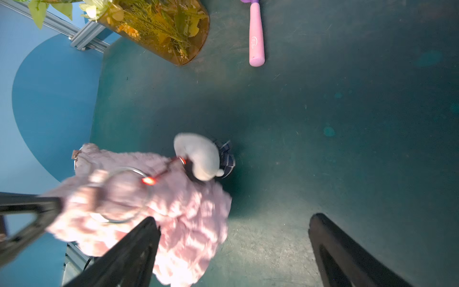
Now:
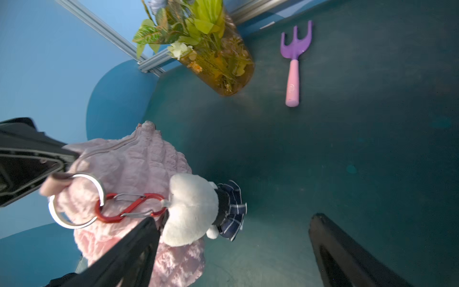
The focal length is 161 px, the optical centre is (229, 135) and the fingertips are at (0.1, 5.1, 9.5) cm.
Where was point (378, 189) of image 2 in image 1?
[359, 150]
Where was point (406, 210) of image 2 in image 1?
[390, 170]
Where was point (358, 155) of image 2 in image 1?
[336, 114]
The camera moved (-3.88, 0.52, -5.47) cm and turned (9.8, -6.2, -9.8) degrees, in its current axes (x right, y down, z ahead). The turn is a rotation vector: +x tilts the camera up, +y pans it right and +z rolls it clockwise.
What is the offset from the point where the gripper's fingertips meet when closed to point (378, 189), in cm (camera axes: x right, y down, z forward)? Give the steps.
In image 1: (359, 150)
Lens distortion: small, but non-square pixels can throw off triangulation
Estimated depth ≈ 22.3 cm
Right of the camera ≈ 20.7 cm
Down from the camera ≈ 7.1 cm
Offset = (right, down, depth) - fingertips = (20.7, 7.1, 22.3) - (0.1, 5.1, 9.5) = (20.6, 2.0, 12.8) cm
If I closed now, would that point be between the fingertips? no
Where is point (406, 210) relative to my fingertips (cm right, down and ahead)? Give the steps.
In image 1: (390, 170)
Lens distortion: small
With the camera's turn undone = (390, 170) rotated by (-9.8, 6.2, 9.8) degrees = (431, 242)
Shift in y = 242 - 210 = 32 px
Pixels from centre = 242 - 135 = 107 px
Depth = (focal length × move down - pixels from centre × move ahead) / shift = (161 × 0.52 - 107 × (-5.47)) / 32 = (83.72 - (-585.29)) / 32 = 669.01 / 32 = 20.9 cm
Right of the camera ≈ 23.0 cm
Down from the camera ≈ 9.2 cm
Offset = (right, down, depth) - fingertips = (23.0, 9.2, 20.9) - (0.1, 5.1, 9.5) = (22.9, 4.1, 11.4) cm
If I closed now, would that point be between the fingertips? no
